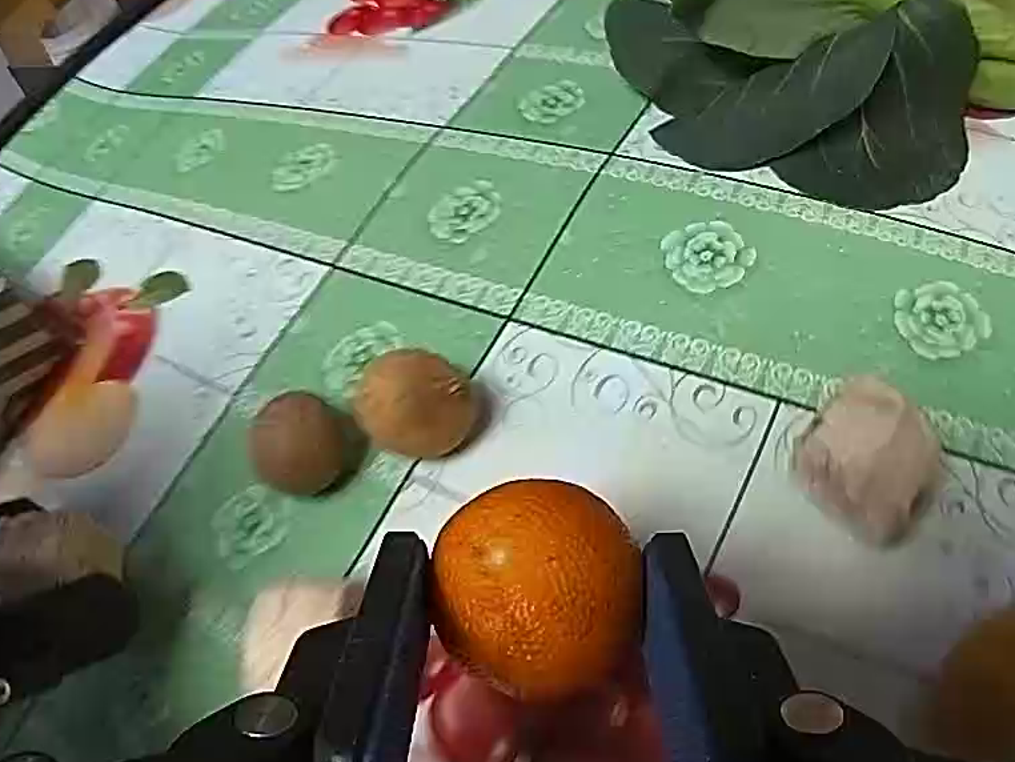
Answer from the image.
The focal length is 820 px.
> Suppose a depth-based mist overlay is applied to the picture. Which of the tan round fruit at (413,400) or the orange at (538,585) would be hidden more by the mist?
The tan round fruit.
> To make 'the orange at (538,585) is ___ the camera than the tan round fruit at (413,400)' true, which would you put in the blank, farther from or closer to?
Closer to.
